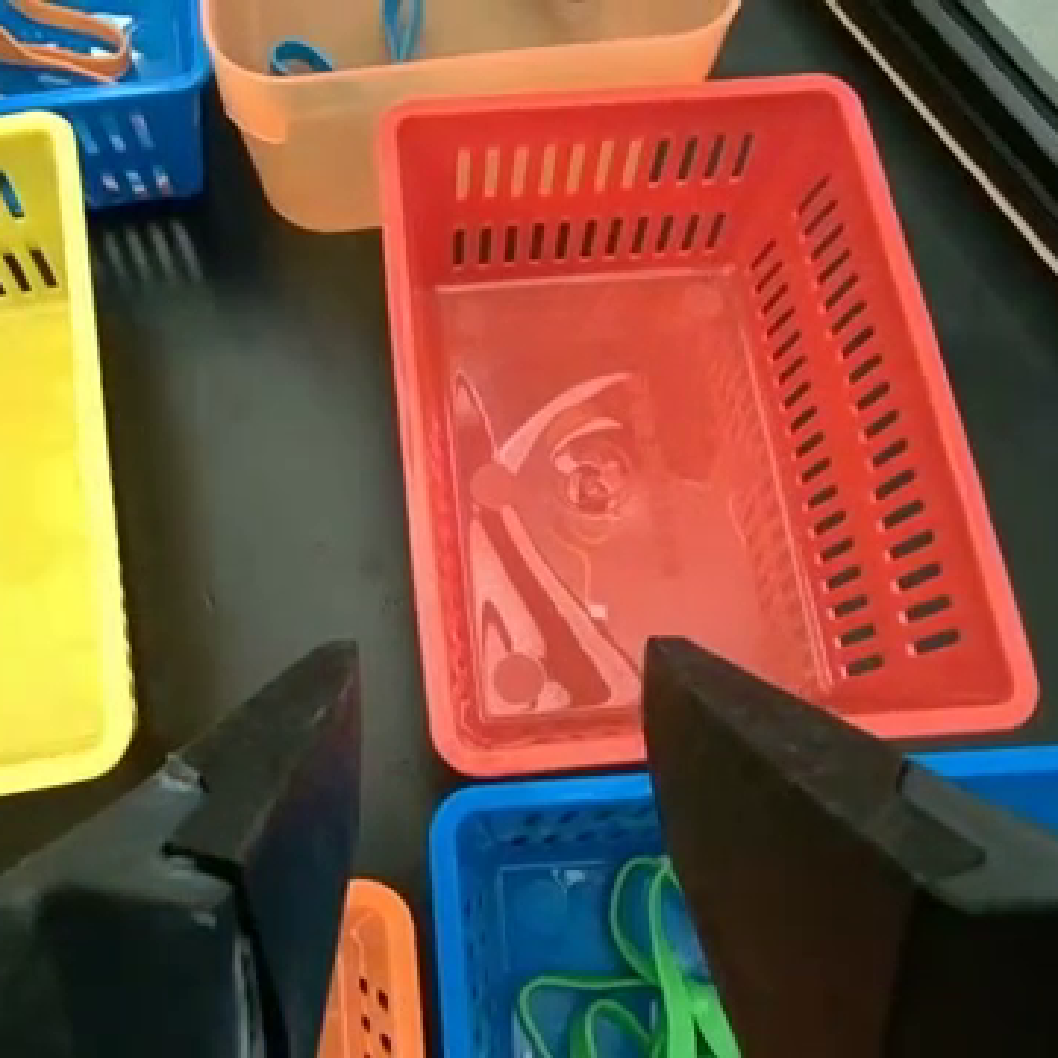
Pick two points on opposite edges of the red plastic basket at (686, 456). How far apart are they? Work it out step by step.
True size ≈ 11.4 cm
Edge pixels: (404, 444), (949, 394)
Apparent size = sqrt((949 - 404)^2 + (444 - 394)^2) = 547 px
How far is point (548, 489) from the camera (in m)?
0.248
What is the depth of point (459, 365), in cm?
25.9
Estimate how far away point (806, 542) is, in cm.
23.8
